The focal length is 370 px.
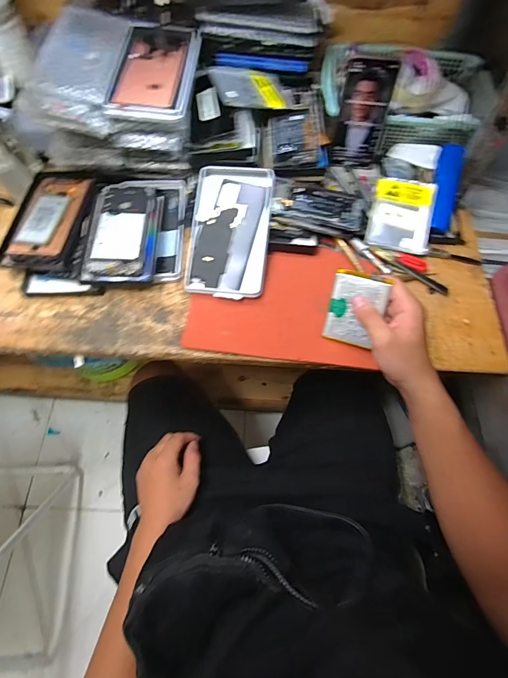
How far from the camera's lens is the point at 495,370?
0.461 m

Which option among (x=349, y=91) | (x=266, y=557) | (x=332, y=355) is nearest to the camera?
(x=266, y=557)

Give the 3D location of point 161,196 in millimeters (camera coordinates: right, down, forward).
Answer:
(-138, -212, 556)

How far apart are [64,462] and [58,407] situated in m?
0.166

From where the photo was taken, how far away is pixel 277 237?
53.5 cm

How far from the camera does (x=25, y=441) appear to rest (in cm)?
107.8

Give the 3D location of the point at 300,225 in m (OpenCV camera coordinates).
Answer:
(0.065, -0.160, 0.526)

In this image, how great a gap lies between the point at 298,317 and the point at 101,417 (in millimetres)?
836

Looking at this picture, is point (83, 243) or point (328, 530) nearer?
point (328, 530)

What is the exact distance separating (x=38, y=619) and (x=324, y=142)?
118.0cm

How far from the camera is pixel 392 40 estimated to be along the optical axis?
0.631 m

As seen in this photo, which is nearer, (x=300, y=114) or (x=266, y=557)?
(x=266, y=557)

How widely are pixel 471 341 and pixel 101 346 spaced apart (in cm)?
47.4

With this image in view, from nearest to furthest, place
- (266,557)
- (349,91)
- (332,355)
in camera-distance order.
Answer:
(266,557), (332,355), (349,91)

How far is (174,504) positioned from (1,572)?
30.02 inches

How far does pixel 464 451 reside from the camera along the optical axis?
1.309 feet

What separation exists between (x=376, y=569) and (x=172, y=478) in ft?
0.894

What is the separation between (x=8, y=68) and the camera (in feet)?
2.083

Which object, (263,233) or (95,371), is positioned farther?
(95,371)

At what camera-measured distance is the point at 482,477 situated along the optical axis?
389 millimetres

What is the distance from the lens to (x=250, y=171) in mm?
518

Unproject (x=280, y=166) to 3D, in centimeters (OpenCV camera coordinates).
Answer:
(3.9, -25.4, 54.9)

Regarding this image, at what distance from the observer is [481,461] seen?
15.56 inches
